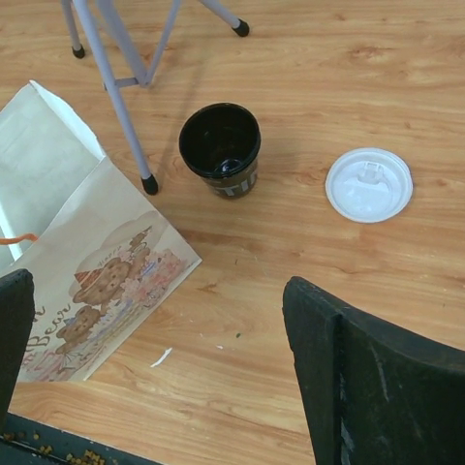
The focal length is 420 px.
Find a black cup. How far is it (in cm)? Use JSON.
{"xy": [219, 138], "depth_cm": 50.5}
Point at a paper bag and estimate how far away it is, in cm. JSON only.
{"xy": [108, 259], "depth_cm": 36.3}
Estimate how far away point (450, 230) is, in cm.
45.5
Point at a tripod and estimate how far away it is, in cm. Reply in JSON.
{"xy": [142, 73], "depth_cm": 59.0}
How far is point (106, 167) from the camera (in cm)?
28.4
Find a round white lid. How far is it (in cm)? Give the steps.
Position in the image: (367, 176)
Endpoints: (369, 148), (369, 222)
Apparent size = 222 − 148 = 74 px
Physical size ≈ 9.0 cm
Distance = focal length × physical size / apparent size = 420 × 9.0 / 74 = 51.1 cm
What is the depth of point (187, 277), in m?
0.522
